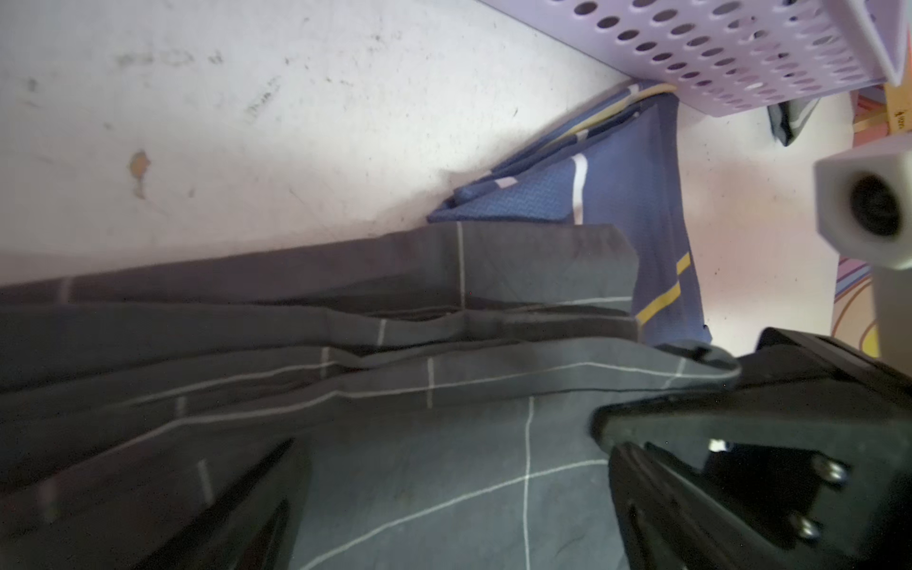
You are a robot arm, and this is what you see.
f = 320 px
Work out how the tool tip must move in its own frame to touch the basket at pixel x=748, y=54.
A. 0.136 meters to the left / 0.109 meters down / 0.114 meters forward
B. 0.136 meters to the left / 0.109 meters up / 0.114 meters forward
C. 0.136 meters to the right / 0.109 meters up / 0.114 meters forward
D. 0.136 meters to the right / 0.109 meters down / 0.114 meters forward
C. 0.136 meters to the right / 0.109 meters up / 0.114 meters forward
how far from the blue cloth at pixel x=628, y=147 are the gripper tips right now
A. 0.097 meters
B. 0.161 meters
B. 0.161 meters
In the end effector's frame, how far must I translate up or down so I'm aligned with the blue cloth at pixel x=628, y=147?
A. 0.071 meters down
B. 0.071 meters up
B. 0.071 meters up
